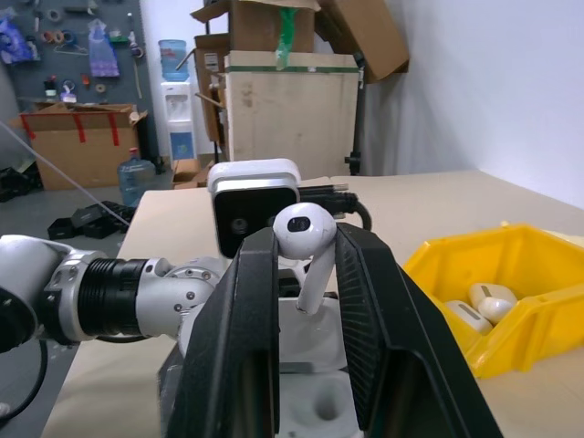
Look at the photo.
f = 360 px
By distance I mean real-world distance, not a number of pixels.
the spot at [99, 319] to the spot at [306, 99] dist:
92.9 cm
the spot at [322, 245] to the spot at [518, 288] dist:
38.8 cm
the spot at [179, 313] to the spot at [286, 109] dist:
90.6 cm
lens-to-spot at [99, 319] distance:
23.5 cm
closer one (the spot at [518, 288], the spot at [431, 309]):
the spot at [431, 309]
the spot at [179, 313] range from camera:
23.0 cm
the spot at [322, 245] or the spot at [286, 109] in front:
the spot at [322, 245]
